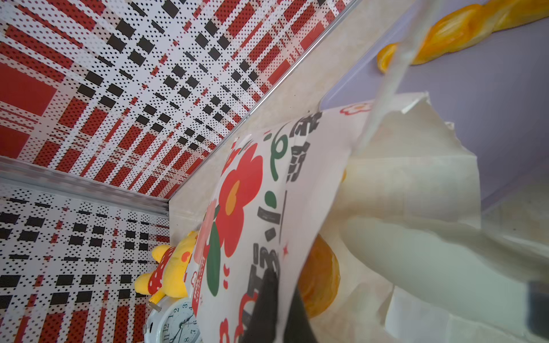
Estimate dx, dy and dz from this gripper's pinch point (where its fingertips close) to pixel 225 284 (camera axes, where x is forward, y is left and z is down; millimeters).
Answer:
(15, 29, 10)

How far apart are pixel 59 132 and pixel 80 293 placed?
0.31 metres

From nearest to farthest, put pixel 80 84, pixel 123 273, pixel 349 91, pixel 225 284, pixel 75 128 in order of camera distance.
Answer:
1. pixel 225 284
2. pixel 349 91
3. pixel 80 84
4. pixel 75 128
5. pixel 123 273

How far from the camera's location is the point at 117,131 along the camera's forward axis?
444 mm

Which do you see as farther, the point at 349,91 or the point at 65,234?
the point at 65,234

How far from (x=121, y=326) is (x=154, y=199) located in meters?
0.31

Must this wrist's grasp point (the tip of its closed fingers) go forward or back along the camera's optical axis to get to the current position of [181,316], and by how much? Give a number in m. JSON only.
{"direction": "forward", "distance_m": 0.224}

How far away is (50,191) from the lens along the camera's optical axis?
1.414ft

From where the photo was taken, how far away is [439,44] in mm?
254

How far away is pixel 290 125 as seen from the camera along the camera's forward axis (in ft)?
0.40

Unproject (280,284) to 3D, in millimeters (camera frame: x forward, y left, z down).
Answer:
(73, -1, 41)

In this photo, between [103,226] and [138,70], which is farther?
[103,226]

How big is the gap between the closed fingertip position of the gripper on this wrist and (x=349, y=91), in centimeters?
33.1

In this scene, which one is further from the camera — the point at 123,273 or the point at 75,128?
the point at 123,273

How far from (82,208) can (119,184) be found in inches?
3.52

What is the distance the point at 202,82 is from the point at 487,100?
496mm

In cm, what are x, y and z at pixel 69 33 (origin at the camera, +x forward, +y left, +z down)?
(31.8, 34.6, -21.1)

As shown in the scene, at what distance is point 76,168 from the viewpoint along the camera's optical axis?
0.46 meters

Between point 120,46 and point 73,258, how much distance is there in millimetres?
409

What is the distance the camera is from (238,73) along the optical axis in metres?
0.48

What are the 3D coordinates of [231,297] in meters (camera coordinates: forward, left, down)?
(0.102, 0.025, 0.063)

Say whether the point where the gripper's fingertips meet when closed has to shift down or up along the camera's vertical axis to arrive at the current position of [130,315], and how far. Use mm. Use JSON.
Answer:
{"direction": "down", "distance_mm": 241}

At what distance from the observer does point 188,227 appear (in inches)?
18.92

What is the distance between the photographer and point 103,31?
33.3 centimetres

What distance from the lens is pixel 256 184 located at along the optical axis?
116 mm

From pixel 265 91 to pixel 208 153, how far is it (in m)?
0.24

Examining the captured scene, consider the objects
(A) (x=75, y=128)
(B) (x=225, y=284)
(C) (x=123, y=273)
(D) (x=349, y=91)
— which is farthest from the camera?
(C) (x=123, y=273)
